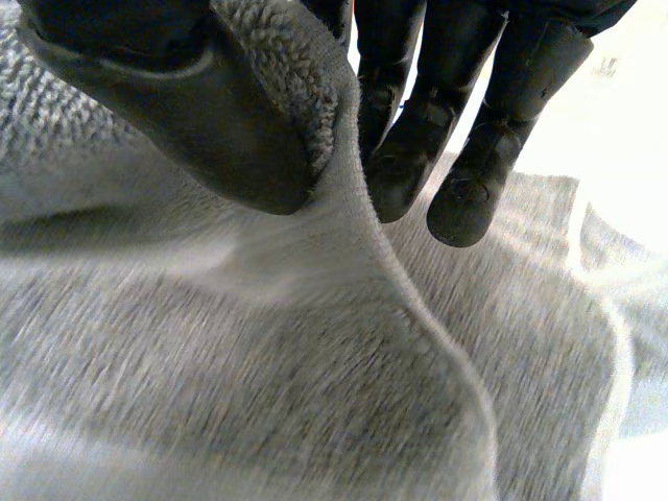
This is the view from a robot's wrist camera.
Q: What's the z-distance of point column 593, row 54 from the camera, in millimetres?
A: 524 millimetres
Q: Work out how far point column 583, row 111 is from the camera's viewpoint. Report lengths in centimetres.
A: 55.3 centimetres
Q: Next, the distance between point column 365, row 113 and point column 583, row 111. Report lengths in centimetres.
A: 54.5 centimetres
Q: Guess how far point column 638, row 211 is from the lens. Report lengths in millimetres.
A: 364 millimetres
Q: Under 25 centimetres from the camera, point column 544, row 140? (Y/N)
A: N
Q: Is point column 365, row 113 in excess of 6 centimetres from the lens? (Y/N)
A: Y
